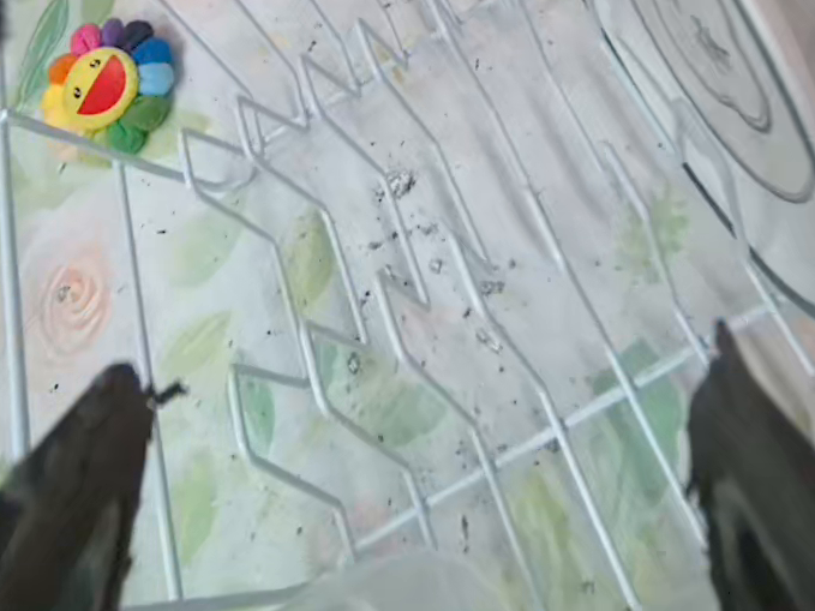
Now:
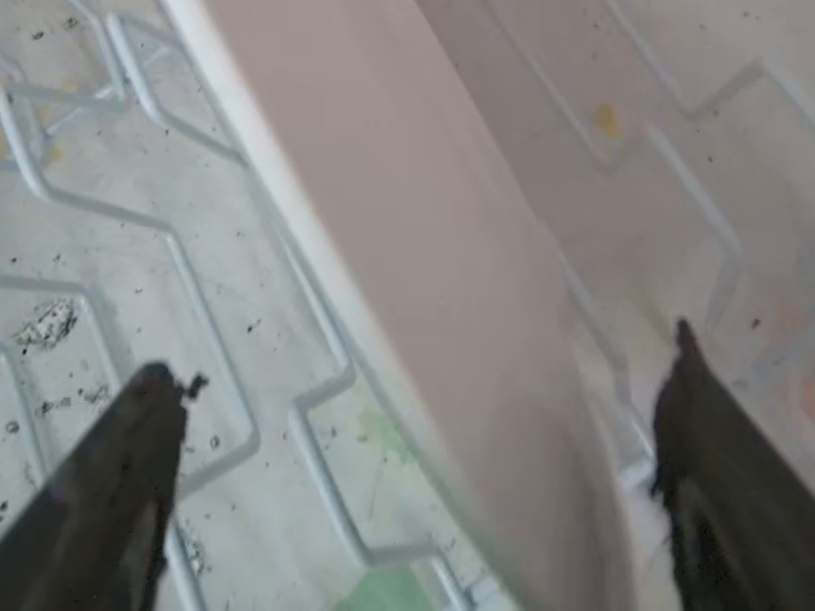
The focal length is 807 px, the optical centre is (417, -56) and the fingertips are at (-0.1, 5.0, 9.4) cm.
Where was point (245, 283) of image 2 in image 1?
[533, 165]
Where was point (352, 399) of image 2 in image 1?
[611, 242]
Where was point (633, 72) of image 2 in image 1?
out of view
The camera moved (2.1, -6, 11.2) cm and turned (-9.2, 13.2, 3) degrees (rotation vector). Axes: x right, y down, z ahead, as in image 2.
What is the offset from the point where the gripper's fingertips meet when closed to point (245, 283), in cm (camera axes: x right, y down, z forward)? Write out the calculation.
Match in image 1: (533, 165)
Lens distortion: small
With the camera's turn undone = (533, 165) rotated by (9.2, -13.2, -3) degrees = (353, 28)
Disparity in y = 28 − 283 = -255 px
Pixels from centre = 28 − (-56) = 84 px
Depth = (focal length × move down − pixels from centre × move ahead) ÷ disparity = (807 × (-6) − 84 × 11.2) ÷ (-255) = (-4842 − 940.8) ÷ (-255) = -5782.8 ÷ (-255) = 22.7 cm
Right of the camera ≈ -4.8 cm
Down from the camera ≈ 8.9 cm
Offset = (right, down, depth) − fingertips = (-4.8, 8.9, 22.7) − (-0.1, 5.0, 9.4) = (-4.7, 3.9, 13.3) cm
Between the fingers? no
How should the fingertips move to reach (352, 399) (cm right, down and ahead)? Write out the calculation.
Match in image 1: (611, 242)
Lens distortion: small
With the camera's turn undone = (611, 242) rotated by (9.2, -13.2, -3) degrees = (428, 90)
Disparity in y = 90 − 399 = -309 px
Pixels from centre = 90 − (-56) = 146 px
Depth = (focal length × move down − pixels from centre × move ahead) ÷ disparity = (807 × (-6) − 146 × 11.2) ÷ (-309) = (-4842 − 1635.2) ÷ (-309) = -6477.2 ÷ (-309) = 21.0 cm
Right of the camera ≈ -1.7 cm
Down from the camera ≈ 11.0 cm
Offset = (right, down, depth) − fingertips = (-1.7, 11.0, 21.0) − (-0.1, 5.0, 9.4) = (-1.6, 6.0, 11.6) cm
Between the fingers? no
